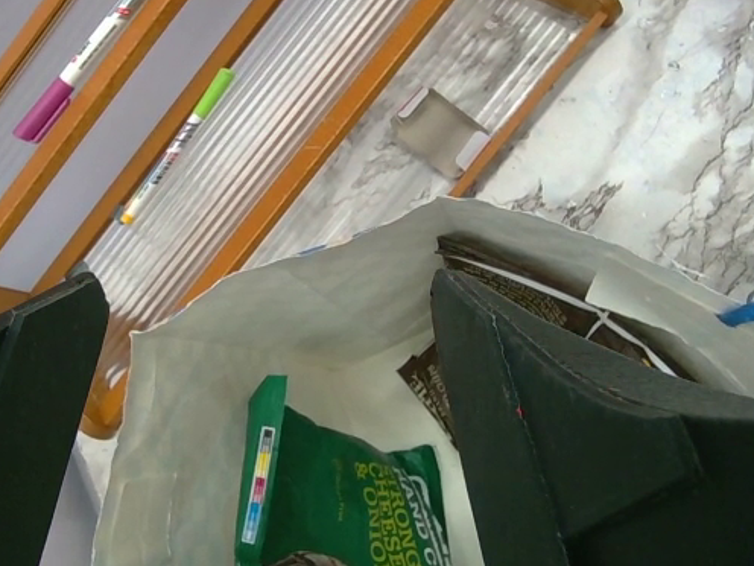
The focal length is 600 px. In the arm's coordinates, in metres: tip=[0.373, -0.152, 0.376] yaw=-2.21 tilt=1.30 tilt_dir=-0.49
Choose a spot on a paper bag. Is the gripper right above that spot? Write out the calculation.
Paper bag: at (332, 317)
Spot straight below the gripper: (508, 392)
Offset right in the image ≈ -0.065 m
Offset up in the image ≈ 0.032 m
Image right, in the arm's axes = (cos(yaw), sin(yaw)) = (cos(-2.21), sin(-2.21)) = (-0.597, -0.803)
Image up, in the arm's axes = (-sin(yaw), cos(yaw)) = (0.803, -0.597)
Move = offset right · image right + offset up · image up = -0.065 · (-0.597, -0.803) + 0.032 · (0.803, -0.597) = (0.065, 0.033) m
Target = tip + move = (0.373, -0.152) + (0.065, 0.033) = (0.438, -0.119) m
Length of the move = √(0.065² + 0.033²) = 0.073 m
Lined up (within 0.02 m)? 0.073 ≥ 0.02, so no
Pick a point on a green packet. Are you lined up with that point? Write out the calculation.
Green packet: at (326, 499)
Spot straight below the gripper: (508, 392)
Offset right in the image ≈ -0.093 m
Offset up in the image ≈ -0.066 m
Image right, in the arm's axes = (cos(yaw), sin(yaw)) = (cos(-2.21), sin(-2.21)) = (-0.597, -0.803)
Image up, in the arm's axes = (-sin(yaw), cos(yaw)) = (0.803, -0.597)
Move = offset right · image right + offset up · image up = -0.093 · (-0.597, -0.803) + (-0.066) · (0.803, -0.597) = (0.003, 0.114) m
Target = tip + move = (0.373, -0.152) + (0.003, 0.114) = (0.376, -0.038) m
Length of the move = √(0.003² + 0.114²) = 0.114 m
Lined up (within 0.02 m)? 0.114 ≥ 0.02, so no
